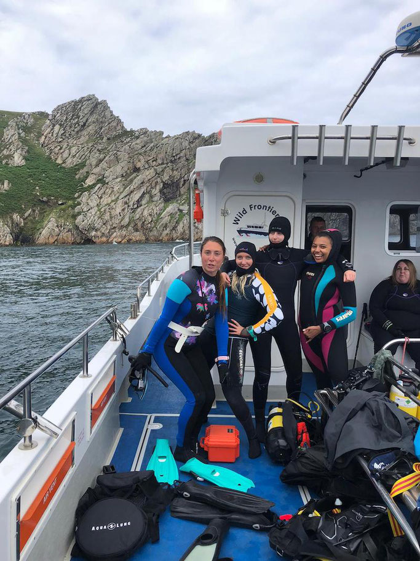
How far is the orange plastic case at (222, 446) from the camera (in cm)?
298.4
